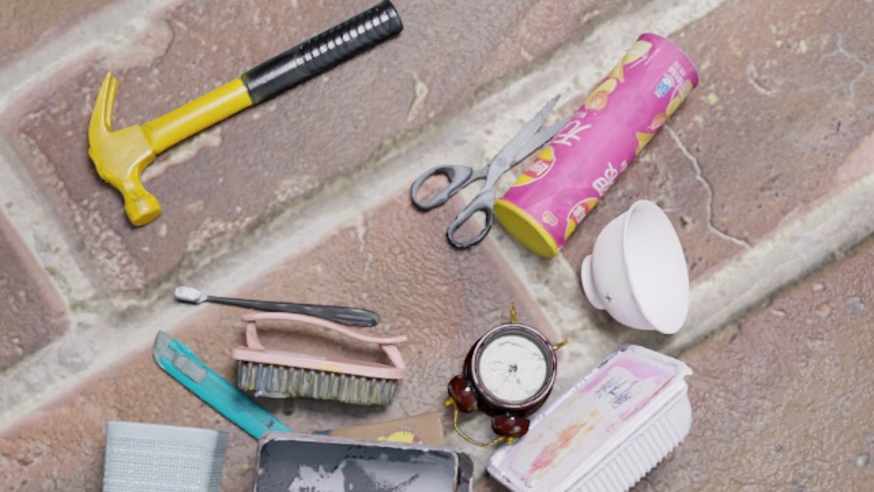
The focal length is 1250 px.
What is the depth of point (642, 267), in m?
1.062
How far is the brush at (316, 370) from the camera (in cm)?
107.0
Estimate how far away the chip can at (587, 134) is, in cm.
111.0
